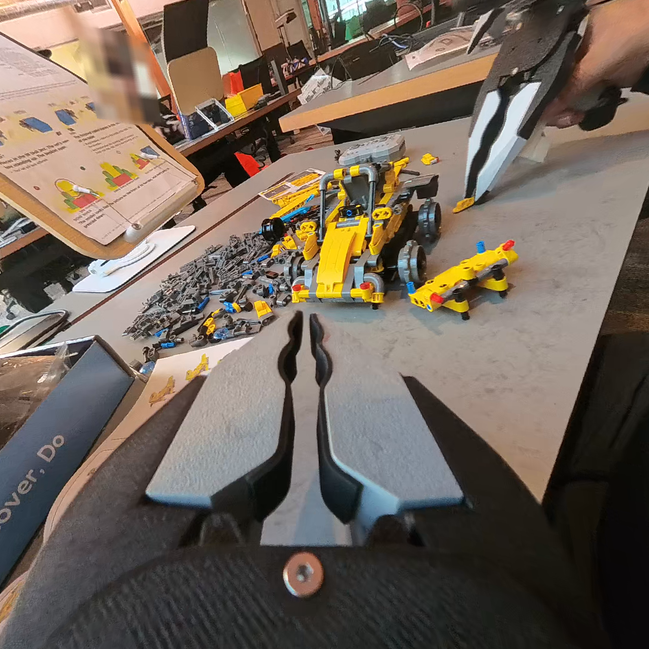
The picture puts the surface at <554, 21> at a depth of 11.9 inches.
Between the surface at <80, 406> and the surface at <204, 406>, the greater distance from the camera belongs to the surface at <80, 406>.
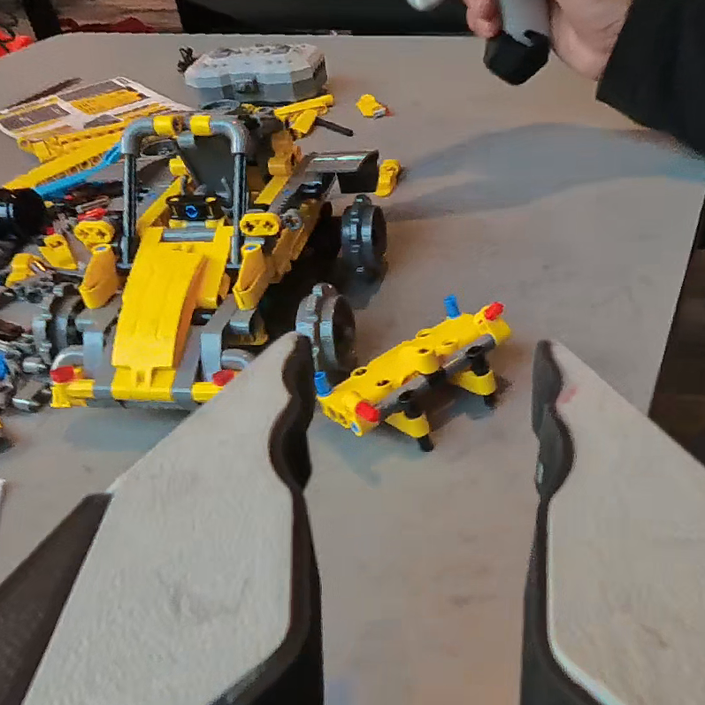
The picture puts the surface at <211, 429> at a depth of 4.2 inches.
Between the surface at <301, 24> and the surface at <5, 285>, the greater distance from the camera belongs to the surface at <301, 24>.
